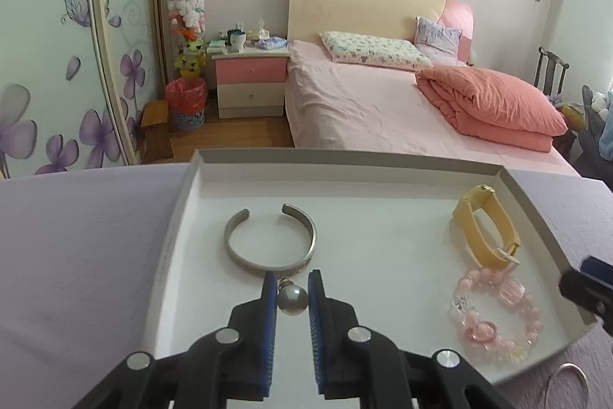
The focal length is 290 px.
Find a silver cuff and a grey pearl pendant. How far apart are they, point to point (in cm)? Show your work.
Silver cuff: at (270, 239), depth ≈ 21.6 cm
Grey pearl pendant: at (293, 299), depth ≈ 11.6 cm
Gap across the image ≈ 2.2 cm
Depth gap = 21.6 − 11.6 = 10.0 cm
Distance = √(gap across the image² + depth gap²) = √(2.2² + 10.0²) = 10.2 cm
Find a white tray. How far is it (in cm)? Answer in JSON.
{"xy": [180, 232], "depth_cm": 19.4}
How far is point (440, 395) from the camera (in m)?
0.05
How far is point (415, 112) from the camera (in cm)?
112.7
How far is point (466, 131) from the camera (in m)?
1.04
